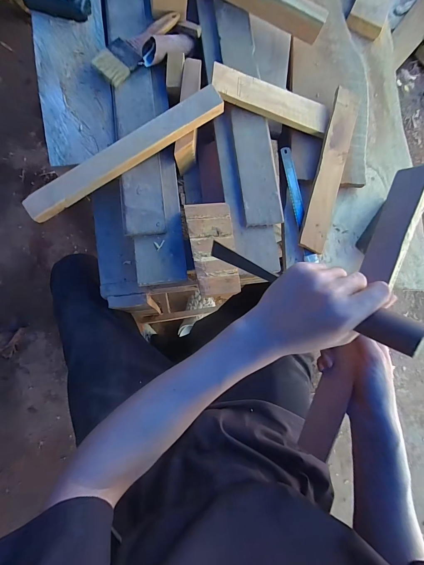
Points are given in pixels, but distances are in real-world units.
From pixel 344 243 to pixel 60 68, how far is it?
0.59m

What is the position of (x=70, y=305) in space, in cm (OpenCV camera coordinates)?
(-26.3, 4.3, 50.9)

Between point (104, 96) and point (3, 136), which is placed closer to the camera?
point (104, 96)

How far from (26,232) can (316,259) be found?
1.10 metres

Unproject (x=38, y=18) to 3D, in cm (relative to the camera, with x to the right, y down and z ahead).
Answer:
(-30.0, -45.7, 47.4)

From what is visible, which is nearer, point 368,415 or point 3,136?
point 368,415

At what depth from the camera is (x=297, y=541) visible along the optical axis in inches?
11.35

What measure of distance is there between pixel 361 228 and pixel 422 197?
0.17m

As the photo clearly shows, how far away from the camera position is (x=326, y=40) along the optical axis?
566mm

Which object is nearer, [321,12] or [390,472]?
[390,472]

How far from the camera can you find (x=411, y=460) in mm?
1127

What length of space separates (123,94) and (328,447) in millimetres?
621

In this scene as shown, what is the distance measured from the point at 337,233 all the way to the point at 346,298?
335mm

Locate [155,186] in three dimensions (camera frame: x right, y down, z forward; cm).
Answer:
(-9.3, -15.7, 45.0)

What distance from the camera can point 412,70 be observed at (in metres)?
1.34

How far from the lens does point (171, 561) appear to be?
0.26 meters

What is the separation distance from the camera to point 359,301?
24.3 centimetres

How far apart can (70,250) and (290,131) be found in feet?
3.03

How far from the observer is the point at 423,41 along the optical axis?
4.142 ft

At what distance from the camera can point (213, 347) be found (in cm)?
30.0

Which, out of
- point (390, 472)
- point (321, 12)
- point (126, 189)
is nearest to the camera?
point (390, 472)

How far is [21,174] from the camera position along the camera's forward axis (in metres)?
1.09

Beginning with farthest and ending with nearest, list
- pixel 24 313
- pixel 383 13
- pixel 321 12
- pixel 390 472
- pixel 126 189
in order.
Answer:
pixel 24 313
pixel 383 13
pixel 321 12
pixel 126 189
pixel 390 472
